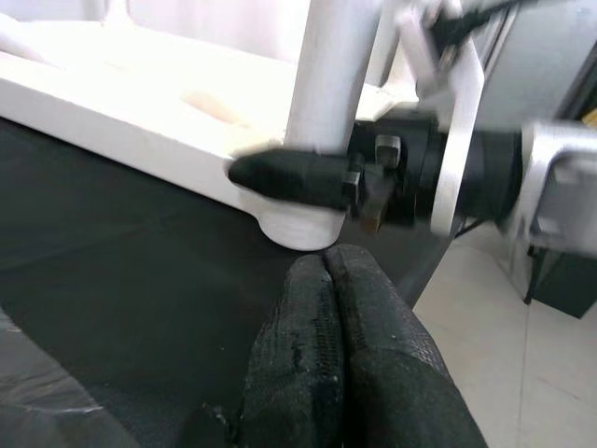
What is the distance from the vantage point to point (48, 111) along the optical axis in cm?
30.9

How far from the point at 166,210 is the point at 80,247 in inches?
2.37

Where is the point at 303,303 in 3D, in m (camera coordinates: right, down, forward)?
(0.000, 0.014, 0.069)

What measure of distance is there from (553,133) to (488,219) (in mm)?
45

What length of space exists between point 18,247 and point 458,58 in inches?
9.32

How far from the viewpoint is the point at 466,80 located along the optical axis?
0.506 feet

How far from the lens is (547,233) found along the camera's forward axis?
6.47 inches

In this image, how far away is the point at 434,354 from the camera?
0.203 ft

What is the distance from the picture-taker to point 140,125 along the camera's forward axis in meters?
0.279

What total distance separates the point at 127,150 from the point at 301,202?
6.80 inches

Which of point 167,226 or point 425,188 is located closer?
point 425,188

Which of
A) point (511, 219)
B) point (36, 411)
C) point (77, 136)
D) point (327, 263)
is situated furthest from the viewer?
point (77, 136)

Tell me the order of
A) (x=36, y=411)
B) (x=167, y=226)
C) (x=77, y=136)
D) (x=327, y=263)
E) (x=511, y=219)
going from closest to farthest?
1. (x=327, y=263)
2. (x=36, y=411)
3. (x=511, y=219)
4. (x=167, y=226)
5. (x=77, y=136)

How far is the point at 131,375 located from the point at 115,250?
0.281ft

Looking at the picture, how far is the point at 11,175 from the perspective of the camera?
0.260 m

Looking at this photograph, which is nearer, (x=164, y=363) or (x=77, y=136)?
(x=164, y=363)

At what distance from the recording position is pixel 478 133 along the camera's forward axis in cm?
17.0

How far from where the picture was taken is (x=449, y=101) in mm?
162

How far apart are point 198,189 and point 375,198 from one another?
5.97 inches

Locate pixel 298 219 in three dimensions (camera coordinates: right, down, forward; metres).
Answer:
(-0.003, -0.003, 0.232)

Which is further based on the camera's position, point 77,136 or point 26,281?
point 77,136

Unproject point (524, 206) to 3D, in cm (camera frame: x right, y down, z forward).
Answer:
(9.5, -0.7, 16.2)

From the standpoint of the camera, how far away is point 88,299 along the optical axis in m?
0.184
